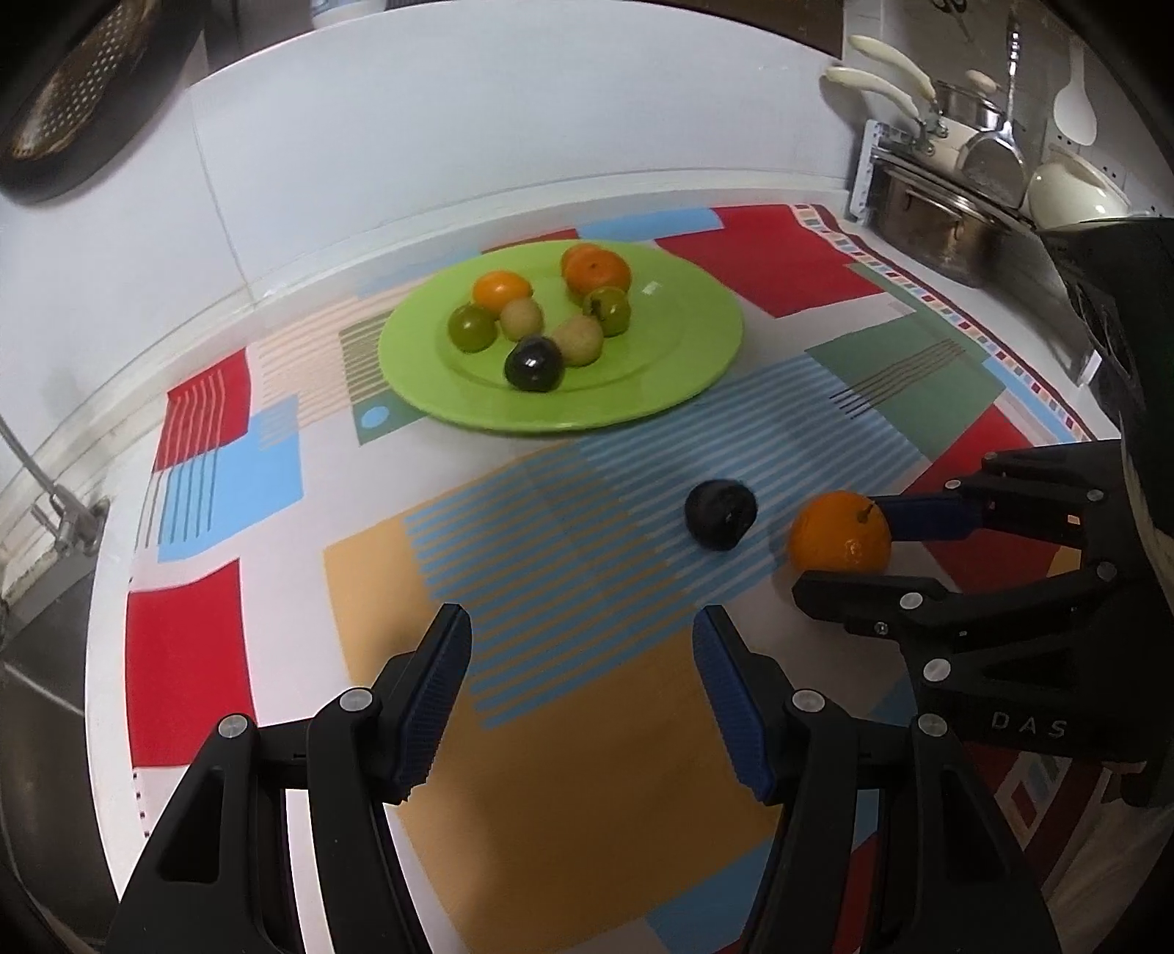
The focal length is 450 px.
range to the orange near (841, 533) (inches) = 5
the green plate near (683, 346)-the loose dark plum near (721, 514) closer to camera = loose dark plum
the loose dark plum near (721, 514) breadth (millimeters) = 26
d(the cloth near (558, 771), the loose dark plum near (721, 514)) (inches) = 4
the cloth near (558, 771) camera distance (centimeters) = 12
